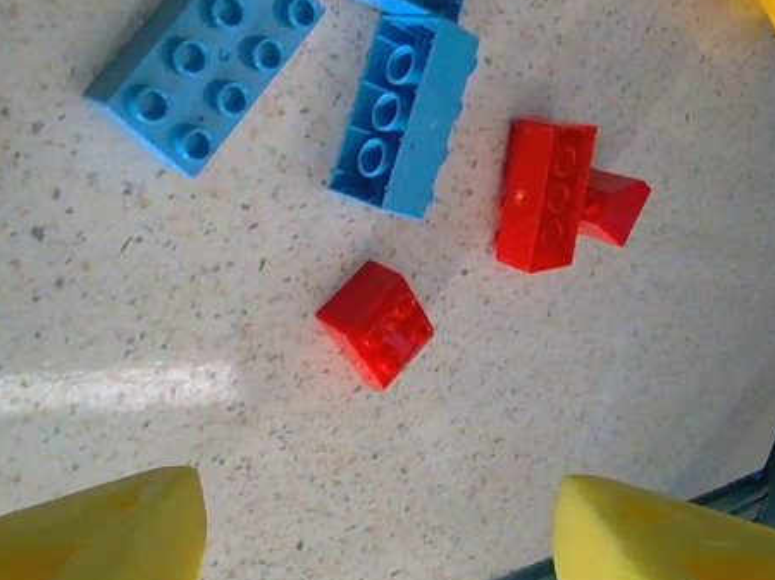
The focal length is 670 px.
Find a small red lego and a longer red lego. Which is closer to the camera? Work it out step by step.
Small red lego: at (378, 322), depth ≈ 24.4 cm
Longer red lego: at (545, 193), depth ≈ 27.9 cm
Compare the depths: 24.4 < 27.9
Answer: small red lego
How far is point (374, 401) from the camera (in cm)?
28.8
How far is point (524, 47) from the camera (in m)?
0.28
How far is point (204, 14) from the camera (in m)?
0.17
